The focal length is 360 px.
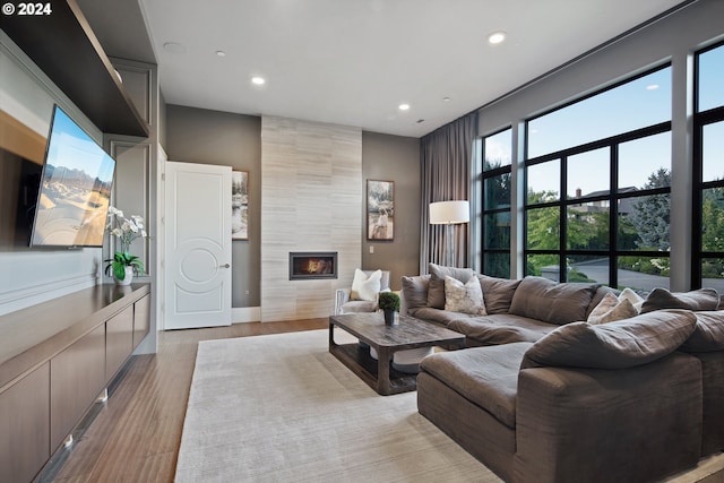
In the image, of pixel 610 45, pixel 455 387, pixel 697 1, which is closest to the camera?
pixel 455 387

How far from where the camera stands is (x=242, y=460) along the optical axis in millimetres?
1816

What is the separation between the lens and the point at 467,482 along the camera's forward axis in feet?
5.43

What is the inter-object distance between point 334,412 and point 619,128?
12.4 ft

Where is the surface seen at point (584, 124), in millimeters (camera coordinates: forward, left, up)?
(3953, -2434, 1276)

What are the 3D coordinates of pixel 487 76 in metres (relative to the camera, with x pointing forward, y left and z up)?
(4.12, -1.43, 1.88)

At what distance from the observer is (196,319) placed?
16.1 feet

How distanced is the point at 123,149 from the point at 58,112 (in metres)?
1.64

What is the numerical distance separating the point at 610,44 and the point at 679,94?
848 millimetres

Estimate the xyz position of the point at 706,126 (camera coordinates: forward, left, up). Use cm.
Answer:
(289, -276, 93)

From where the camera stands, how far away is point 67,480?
170cm

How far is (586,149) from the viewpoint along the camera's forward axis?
12.8ft

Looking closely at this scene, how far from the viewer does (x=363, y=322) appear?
3285 millimetres

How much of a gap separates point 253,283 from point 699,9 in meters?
5.53

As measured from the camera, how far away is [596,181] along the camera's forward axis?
12.5ft

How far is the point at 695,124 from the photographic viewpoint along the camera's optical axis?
9.65 ft

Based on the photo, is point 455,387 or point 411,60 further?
point 411,60

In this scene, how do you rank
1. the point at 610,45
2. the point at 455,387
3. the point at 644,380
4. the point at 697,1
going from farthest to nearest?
1. the point at 610,45
2. the point at 697,1
3. the point at 455,387
4. the point at 644,380

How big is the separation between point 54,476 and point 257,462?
37.2 inches

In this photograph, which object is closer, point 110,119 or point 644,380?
point 644,380

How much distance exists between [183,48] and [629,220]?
15.3 feet

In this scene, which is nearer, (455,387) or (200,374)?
(455,387)

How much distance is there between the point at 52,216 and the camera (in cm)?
218
